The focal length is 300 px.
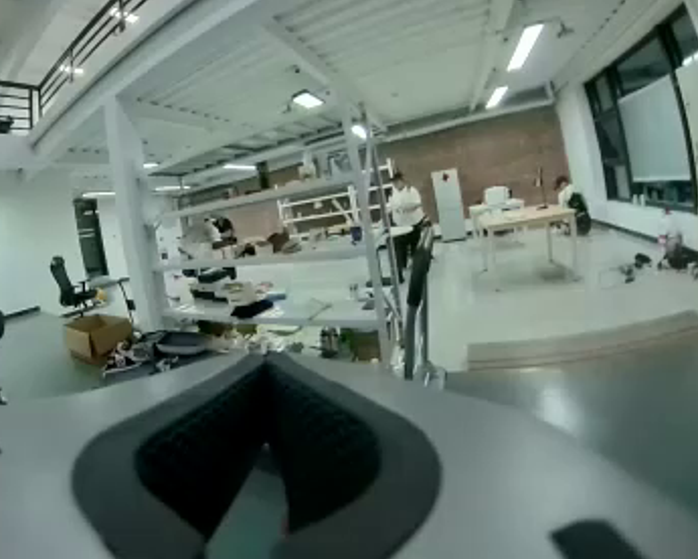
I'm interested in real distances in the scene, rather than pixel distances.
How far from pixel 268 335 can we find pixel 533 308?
8.188ft

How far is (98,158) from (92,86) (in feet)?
8.38

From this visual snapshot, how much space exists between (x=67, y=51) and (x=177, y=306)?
3803 mm

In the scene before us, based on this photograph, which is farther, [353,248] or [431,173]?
[431,173]

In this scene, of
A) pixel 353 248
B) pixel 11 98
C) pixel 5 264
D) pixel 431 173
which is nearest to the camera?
pixel 353 248

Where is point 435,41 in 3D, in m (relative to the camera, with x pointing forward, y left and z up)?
(2.884, -1.149, 2.592)

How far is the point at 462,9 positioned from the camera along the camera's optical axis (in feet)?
7.45

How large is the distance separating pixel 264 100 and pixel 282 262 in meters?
2.96

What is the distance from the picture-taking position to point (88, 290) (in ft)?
13.57

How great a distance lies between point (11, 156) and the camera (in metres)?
2.47

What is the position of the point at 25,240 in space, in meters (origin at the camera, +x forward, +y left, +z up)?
(3.547, 5.711, 0.383)

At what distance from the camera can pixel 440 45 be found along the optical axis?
3.00m

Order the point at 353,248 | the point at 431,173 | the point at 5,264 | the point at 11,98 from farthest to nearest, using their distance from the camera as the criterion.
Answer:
the point at 431,173, the point at 5,264, the point at 11,98, the point at 353,248

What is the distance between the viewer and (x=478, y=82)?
166.35 inches

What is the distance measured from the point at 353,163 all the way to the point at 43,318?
17.474ft

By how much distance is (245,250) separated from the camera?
82.73 inches

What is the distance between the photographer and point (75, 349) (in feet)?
7.00

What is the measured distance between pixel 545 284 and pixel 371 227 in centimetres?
272.9

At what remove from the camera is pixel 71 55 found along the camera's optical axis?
216.8 cm

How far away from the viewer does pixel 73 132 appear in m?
2.31

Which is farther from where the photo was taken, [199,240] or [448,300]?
[448,300]

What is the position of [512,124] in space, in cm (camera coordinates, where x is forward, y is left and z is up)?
(534.5, -330.4, 276.2)

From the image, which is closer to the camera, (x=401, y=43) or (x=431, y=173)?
(x=401, y=43)
